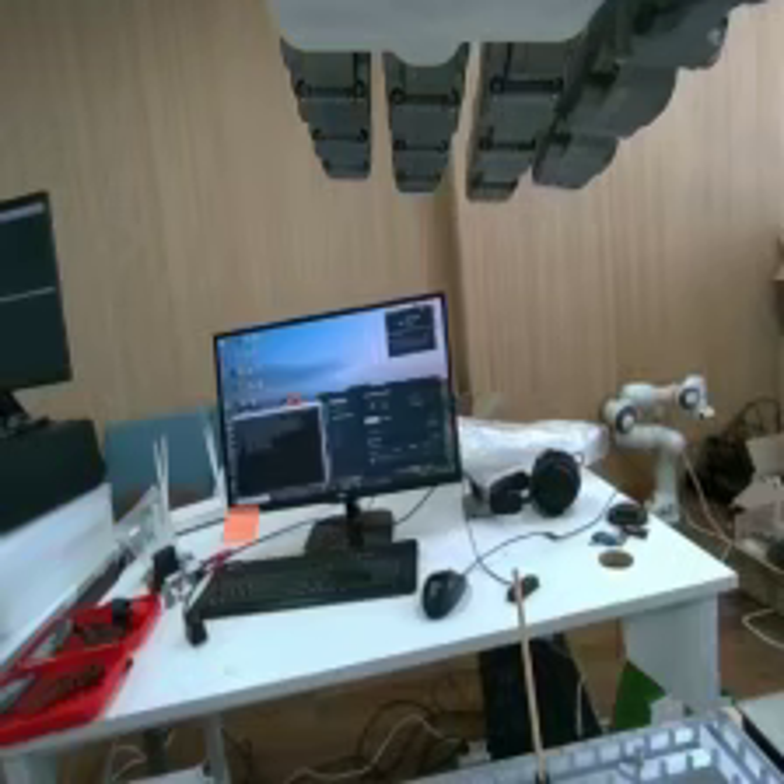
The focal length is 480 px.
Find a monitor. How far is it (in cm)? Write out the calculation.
Position in the image: (344, 407)
Endpoints: (221, 424), (454, 399)
Span in the image = sqrt((454 - 221)^2 + (424 - 399)^2) = 234 px
True span: about 53.7 cm
Depth = focal length * true span / span in the image = 480 * 53.7 / 234 = 110.2 cm
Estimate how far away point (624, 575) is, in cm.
81.2
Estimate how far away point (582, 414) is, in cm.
262.5
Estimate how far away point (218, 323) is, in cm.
263.4
